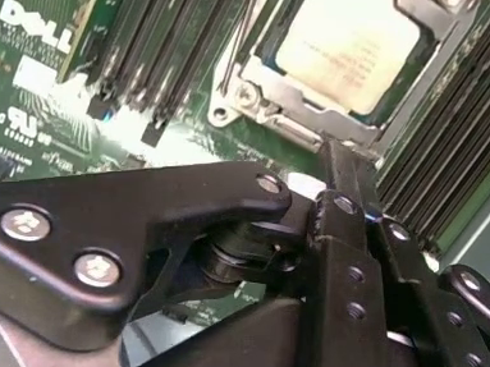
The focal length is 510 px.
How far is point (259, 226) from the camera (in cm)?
11.2
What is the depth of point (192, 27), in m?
0.185
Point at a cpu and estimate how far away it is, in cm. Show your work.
Pixel: (344, 41)
Edge pixels: (300, 9), (399, 71)
Apparent size = sqrt((399 - 300)^2 + (71 - 9)^2) = 117 px
Actual size: about 4.3 cm
Distance from the camera = focal length * actual size / apparent size = 510 * 4.3 / 117 = 18.7 cm
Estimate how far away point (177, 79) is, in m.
0.193
